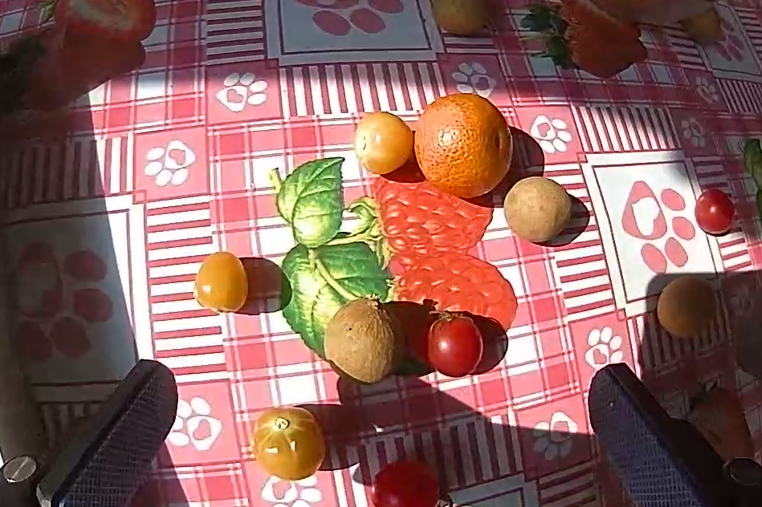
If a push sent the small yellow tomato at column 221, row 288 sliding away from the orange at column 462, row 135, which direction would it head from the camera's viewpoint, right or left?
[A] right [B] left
B
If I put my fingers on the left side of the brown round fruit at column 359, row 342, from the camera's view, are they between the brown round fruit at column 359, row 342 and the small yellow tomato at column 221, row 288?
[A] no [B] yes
B
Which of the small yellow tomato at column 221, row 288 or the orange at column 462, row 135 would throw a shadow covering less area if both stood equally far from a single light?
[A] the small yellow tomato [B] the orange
A
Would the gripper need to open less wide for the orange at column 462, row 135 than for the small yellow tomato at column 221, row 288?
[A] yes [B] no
B
